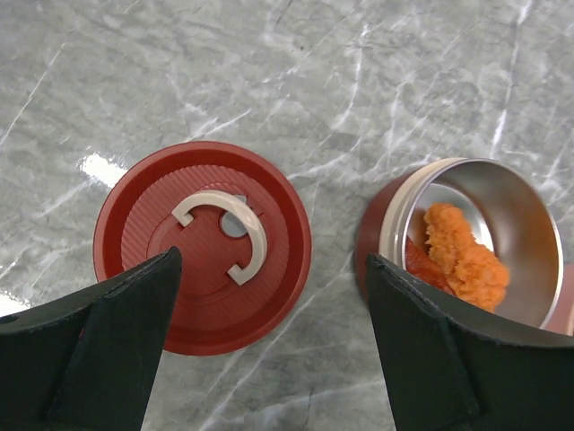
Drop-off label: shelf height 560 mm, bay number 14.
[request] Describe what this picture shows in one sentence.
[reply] A gripper's two dark fingers reach over a grey marbled surface holding a round red lid with a cream curved handle and an open metal-lined container with orange and red pieces inside.
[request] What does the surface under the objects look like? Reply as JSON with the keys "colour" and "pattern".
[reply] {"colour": "grey", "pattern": "marbled with white veins"}
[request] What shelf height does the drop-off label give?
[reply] 560 mm
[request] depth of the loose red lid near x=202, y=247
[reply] Looks like 19.2 cm.
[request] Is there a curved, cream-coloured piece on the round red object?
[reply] Yes, a curved cream piece is on it.
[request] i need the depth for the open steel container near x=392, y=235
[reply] Its depth is about 18.4 cm.
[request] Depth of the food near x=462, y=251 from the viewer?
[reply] It's about 21.0 cm away.
